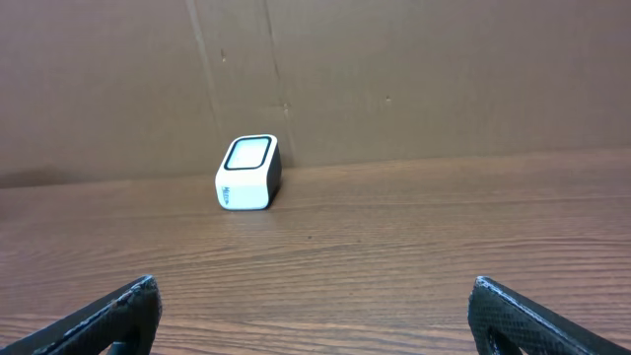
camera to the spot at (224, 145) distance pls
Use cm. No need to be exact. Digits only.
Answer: 68
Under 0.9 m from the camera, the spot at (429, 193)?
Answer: Yes.
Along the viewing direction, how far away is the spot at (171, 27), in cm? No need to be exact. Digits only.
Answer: 59
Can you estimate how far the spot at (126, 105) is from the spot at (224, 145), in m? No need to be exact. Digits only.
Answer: 0.23
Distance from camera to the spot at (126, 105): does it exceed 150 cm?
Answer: No.
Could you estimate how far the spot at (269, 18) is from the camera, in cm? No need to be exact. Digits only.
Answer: 56
